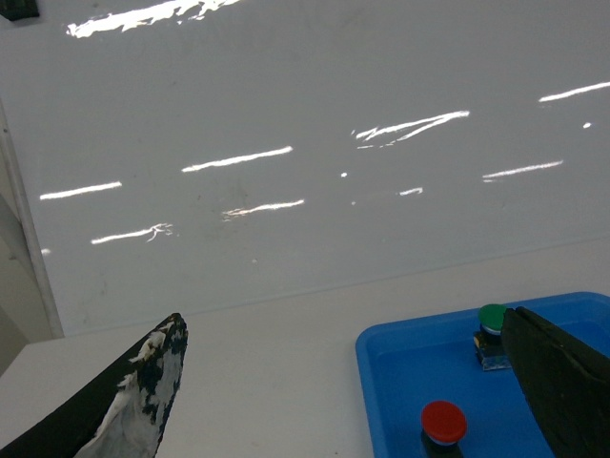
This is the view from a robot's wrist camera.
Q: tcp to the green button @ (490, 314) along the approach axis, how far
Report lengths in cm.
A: 24.4 centimetres more.
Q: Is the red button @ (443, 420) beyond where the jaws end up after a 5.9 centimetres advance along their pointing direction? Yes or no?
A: Yes.
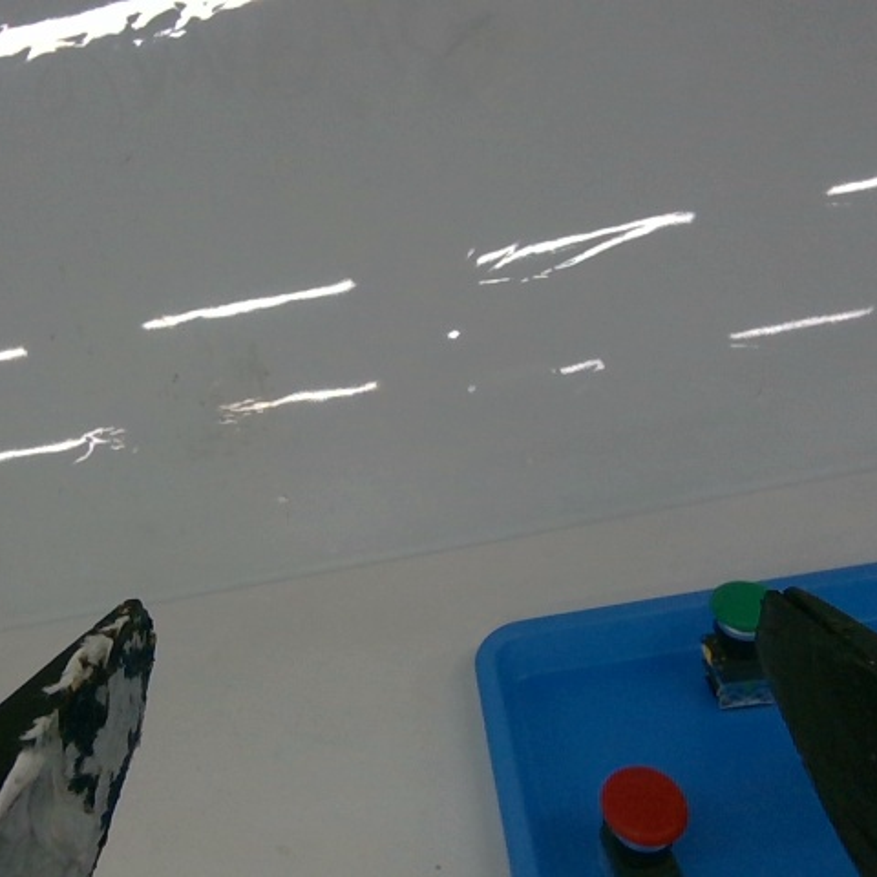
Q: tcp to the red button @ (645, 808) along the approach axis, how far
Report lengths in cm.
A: 12.6 centimetres more.
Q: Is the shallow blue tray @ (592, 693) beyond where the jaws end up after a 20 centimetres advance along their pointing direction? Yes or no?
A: Yes.
